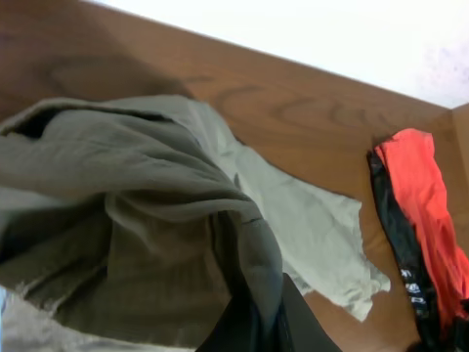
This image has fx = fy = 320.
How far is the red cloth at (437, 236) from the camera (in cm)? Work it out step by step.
True size ≈ 36.1 cm
Opposite edges: (399, 132), (461, 299)
Size in pixels = √((461 - 399)² + (299 - 132)²) = 178 px
Distance from the camera = focal length · true size / size in pixels = 320 · 36.1 / 178 = 64.9 cm
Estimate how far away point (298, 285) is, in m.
0.46
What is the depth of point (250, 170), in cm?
44.0
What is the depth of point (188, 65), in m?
0.44
